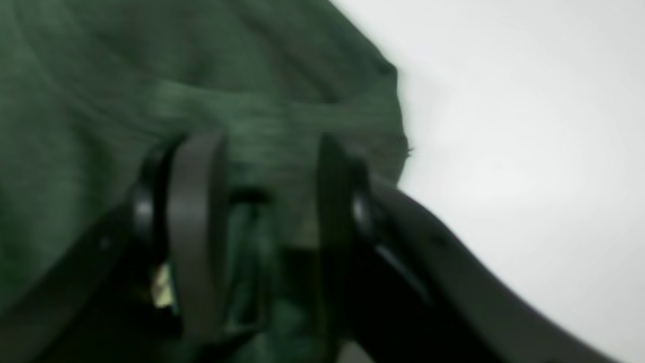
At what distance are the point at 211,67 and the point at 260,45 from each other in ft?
0.066

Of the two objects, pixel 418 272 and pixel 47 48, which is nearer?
pixel 418 272

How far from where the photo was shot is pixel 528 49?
0.161 metres

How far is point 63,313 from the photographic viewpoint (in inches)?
2.53

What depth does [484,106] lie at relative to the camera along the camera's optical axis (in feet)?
0.528

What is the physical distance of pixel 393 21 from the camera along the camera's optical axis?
0.172 meters

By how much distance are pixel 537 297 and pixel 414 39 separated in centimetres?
9.1

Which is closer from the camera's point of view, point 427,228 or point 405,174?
point 427,228

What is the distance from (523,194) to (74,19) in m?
0.172

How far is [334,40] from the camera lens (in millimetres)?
177

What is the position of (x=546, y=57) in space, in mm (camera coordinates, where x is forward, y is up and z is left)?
(159, 39, -70)

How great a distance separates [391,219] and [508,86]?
0.096 metres

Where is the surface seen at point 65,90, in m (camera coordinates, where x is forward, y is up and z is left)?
(0.180, 0.034, 0.096)

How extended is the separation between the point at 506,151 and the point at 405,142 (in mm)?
31

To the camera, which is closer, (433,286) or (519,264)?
(433,286)

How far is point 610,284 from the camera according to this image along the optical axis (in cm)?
14.5

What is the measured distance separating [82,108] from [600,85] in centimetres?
17.4

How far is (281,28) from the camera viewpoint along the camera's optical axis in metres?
0.182

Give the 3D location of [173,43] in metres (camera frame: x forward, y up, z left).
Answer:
(0.179, 0.051, 0.055)

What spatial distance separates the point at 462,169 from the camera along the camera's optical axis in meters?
0.159

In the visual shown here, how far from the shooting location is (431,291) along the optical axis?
0.071 metres
